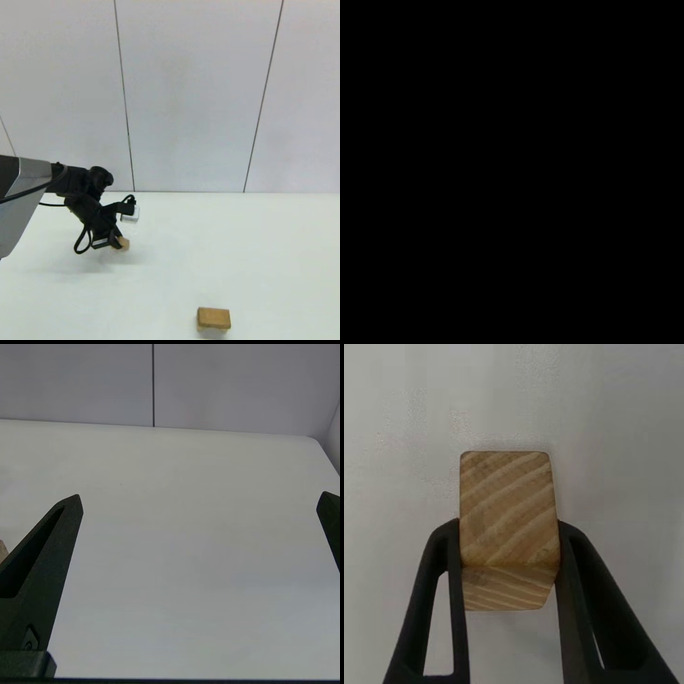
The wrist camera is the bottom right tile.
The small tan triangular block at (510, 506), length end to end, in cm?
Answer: 4.7 cm.
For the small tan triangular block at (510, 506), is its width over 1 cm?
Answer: Yes.
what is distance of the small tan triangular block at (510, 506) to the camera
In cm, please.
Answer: 11.6 cm.
